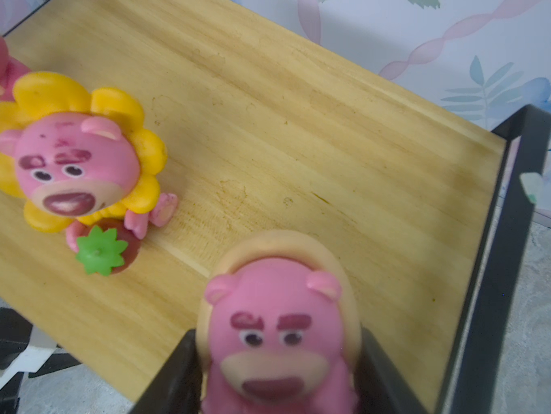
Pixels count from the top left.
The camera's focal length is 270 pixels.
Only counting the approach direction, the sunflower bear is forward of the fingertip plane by 2 centimeters.
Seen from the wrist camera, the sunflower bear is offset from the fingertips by 6 centimeters to the left.
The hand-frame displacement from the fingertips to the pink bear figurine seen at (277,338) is 0 centimeters to the right, 2 centimeters up and 1 centimeter back.
